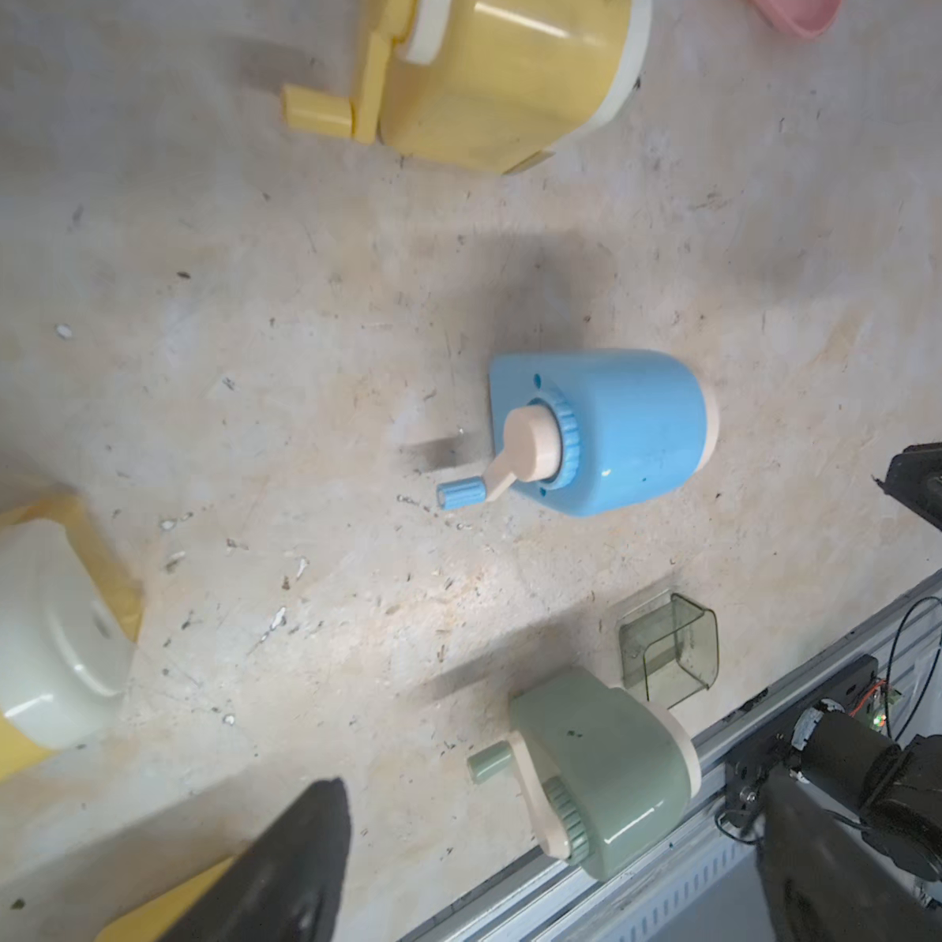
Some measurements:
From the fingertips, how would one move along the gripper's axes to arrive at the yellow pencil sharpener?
11 millimeters to the left, 116 millimeters up, 118 millimeters forward
